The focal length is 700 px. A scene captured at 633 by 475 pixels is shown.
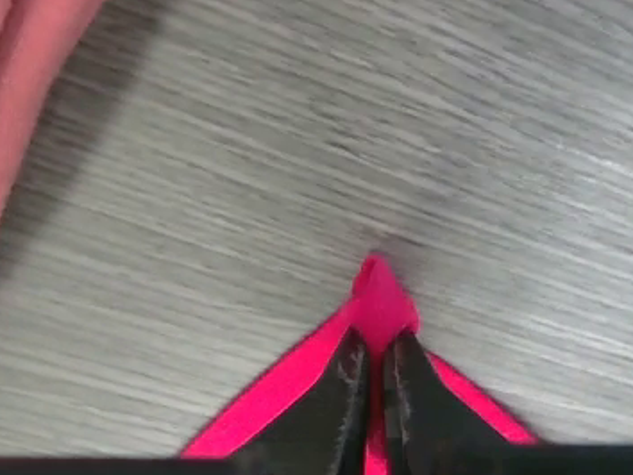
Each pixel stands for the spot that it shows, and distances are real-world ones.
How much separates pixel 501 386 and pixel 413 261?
0.039 meters

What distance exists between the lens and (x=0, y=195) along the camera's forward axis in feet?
0.383

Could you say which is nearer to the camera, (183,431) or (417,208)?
(417,208)

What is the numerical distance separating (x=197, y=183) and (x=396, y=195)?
3.8cm

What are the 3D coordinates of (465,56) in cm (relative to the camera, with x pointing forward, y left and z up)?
(12.4, -2.7, 3.2)

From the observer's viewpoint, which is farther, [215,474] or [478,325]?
[478,325]

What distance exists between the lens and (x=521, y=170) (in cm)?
13.2

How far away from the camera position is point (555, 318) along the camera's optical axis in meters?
0.147

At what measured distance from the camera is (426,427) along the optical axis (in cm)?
8.8

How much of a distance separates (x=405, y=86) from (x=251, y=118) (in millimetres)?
29

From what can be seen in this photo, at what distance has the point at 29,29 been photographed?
98mm

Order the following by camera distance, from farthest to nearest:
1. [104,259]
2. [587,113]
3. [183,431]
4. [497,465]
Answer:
[183,431] > [104,259] > [587,113] > [497,465]

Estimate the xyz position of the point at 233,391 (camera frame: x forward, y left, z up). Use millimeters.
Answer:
(162, 19, -35)

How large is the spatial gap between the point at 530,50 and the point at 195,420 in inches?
4.33

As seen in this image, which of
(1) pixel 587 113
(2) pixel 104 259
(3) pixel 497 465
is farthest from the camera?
(2) pixel 104 259

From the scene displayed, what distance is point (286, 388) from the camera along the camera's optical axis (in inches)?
6.11

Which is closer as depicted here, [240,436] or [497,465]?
[497,465]

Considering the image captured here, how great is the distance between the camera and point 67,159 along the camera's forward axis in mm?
139

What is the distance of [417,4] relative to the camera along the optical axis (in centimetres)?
12.1

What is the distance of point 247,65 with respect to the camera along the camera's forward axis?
12.8 centimetres

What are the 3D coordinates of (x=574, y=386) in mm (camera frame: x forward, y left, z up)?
(155, -59, -34)

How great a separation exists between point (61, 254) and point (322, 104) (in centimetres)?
6.2

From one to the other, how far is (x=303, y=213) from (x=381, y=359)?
0.108ft
